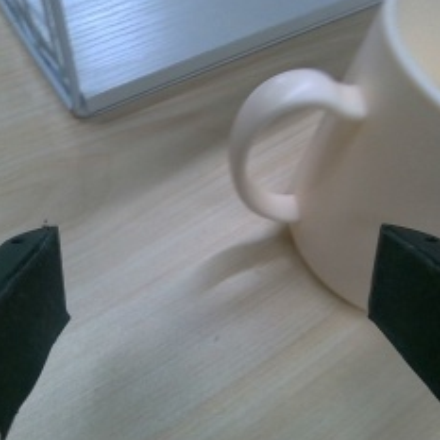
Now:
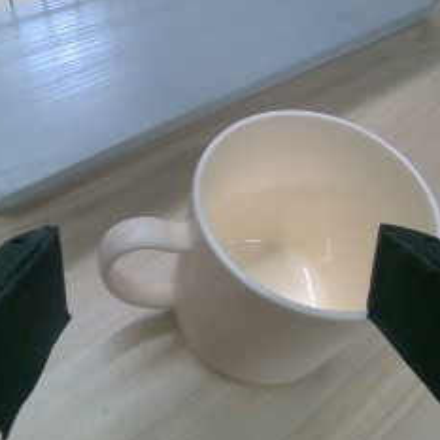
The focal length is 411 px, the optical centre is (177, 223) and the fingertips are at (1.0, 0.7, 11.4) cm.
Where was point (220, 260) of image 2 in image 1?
[435, 102]
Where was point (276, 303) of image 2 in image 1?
out of view
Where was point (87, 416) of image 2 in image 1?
[196, 340]
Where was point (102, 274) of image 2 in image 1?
[233, 165]
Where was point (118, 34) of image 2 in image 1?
out of view
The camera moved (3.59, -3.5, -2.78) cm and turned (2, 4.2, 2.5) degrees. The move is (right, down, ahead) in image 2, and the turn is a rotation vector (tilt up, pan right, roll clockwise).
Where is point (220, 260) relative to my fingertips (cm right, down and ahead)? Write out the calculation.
In image 1: (435, 102)
Lens distortion: small
With the camera's turn undone = (435, 102) rotated by (-2, -4.2, -2.5) degrees = (388, 112)
Disparity in x = 388 - 220 = 168 px
Pixels from centre = 388 - 177 = 211 px
Depth = (focal length × move right - pixels from centre × move ahead) / disparity = (411 × 3.59 - 211 × (-2.78)) / 168 = (1475.49 - (-586.58)) / 168 = 2062.07 / 168 = 12.3 cm
Right of the camera = (x - centre x) × depth / focal length = (220 - 177) × 12.3 / 411 = 1.3 cm
Down from the camera = (y - centre y) × depth / focal length = (260 - 223) × 12.3 / 411 = 1.1 cm
From the fingertips = (right, down, depth) - fingertips = (1.3, 1.1, 12.3) - (1.0, 0.7, 11.4) = (0.3, 0.4, 0.9) cm
Between the fingers? maybe
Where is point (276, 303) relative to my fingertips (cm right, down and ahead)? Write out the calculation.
In image 1: out of view, so can't triangulate
Depth by eye ≈ 11.5 cm
Right of the camera = (x - centre x) × depth / focal length = (276 - 177) × 11.5 / 411 = 2.8 cm
Down from the camera = (y - centre y) × depth / focal length = (303 - 223) × 11.5 / 411 = 2.2 cm
From the fingertips = (right, down, depth) - fingertips = (2.8, 2.2, 11.5) - (1.0, 0.7, 11.4) = (1.8, 1.5, 0.1) cm
Between the fingers? maybe
